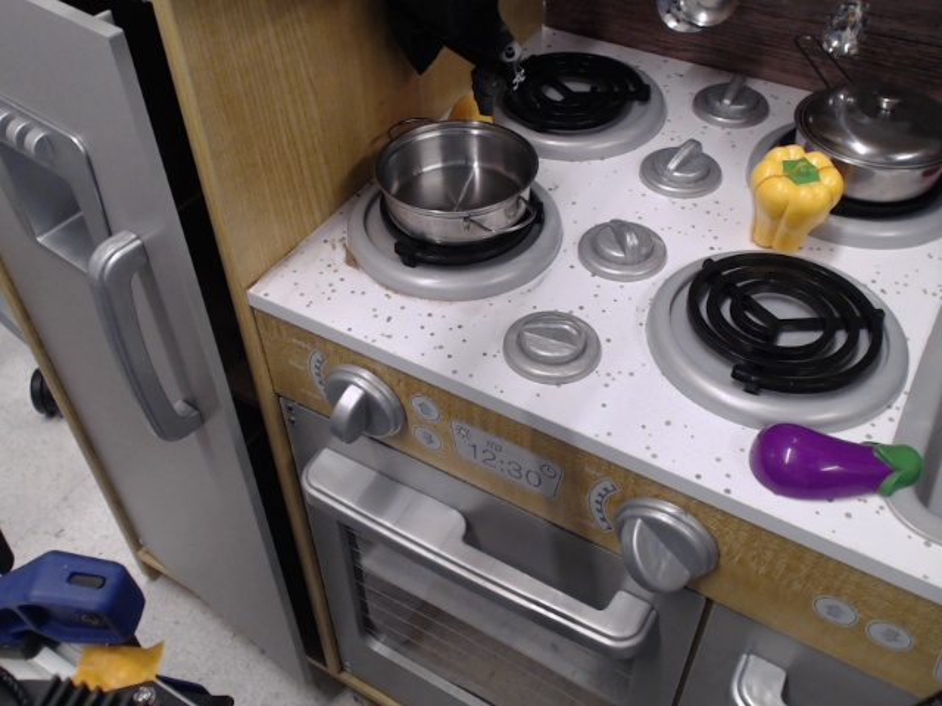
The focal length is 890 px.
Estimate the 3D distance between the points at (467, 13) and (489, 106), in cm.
6.2
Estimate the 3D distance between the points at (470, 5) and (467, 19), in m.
0.010
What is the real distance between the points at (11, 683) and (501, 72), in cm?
40.3
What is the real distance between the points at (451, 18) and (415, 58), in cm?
7.9
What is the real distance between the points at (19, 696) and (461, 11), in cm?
39.9
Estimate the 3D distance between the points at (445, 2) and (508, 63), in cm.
5.0
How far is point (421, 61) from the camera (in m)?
0.585
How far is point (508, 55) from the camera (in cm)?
51.4
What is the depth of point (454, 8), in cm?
49.6
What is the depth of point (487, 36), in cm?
51.9
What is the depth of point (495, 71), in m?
0.528
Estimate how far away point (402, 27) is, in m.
0.548
